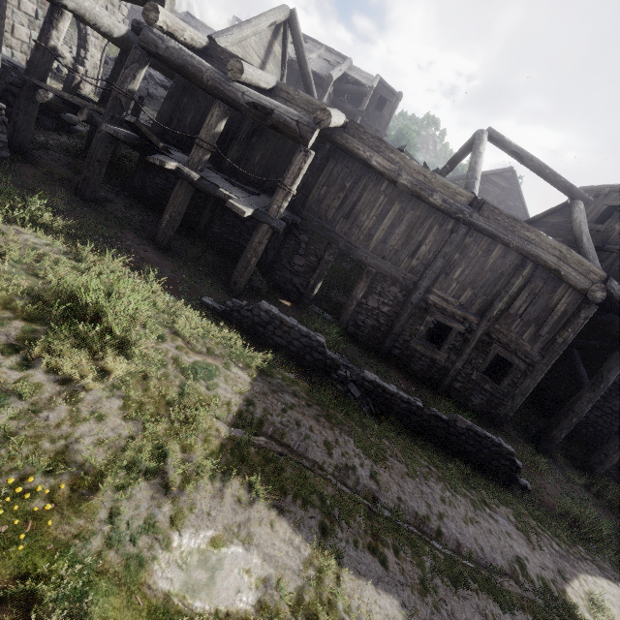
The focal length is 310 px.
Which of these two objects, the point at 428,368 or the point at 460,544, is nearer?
the point at 460,544

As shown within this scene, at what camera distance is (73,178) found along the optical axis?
895cm

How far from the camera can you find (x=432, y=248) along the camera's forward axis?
31.9 ft

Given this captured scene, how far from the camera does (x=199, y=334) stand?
612 cm

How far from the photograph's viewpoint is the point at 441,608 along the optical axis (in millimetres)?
4102

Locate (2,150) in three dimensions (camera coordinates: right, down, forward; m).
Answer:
(-7.34, -3.80, 7.39)

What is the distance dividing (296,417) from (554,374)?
15366mm

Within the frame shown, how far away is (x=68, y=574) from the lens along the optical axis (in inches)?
103

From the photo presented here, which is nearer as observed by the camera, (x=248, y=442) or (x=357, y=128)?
(x=248, y=442)

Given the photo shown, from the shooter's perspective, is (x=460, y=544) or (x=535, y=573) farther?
(x=535, y=573)

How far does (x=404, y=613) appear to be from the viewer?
12.3ft

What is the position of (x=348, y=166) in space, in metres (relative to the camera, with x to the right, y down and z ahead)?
(1.16, -4.35, 9.37)

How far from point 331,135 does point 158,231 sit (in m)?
5.60

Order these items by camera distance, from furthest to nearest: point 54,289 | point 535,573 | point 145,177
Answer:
point 145,177 → point 535,573 → point 54,289

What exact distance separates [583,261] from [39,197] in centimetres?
1471

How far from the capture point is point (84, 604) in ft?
8.28

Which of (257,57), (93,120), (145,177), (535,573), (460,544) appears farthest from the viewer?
(257,57)

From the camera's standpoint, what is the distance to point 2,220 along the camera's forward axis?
18.4 feet

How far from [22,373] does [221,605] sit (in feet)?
11.1

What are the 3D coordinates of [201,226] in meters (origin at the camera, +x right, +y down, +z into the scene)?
(-3.62, -2.78, 10.30)

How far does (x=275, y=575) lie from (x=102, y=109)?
10.1 m

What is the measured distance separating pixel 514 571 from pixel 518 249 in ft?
26.3

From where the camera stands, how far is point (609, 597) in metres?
6.17
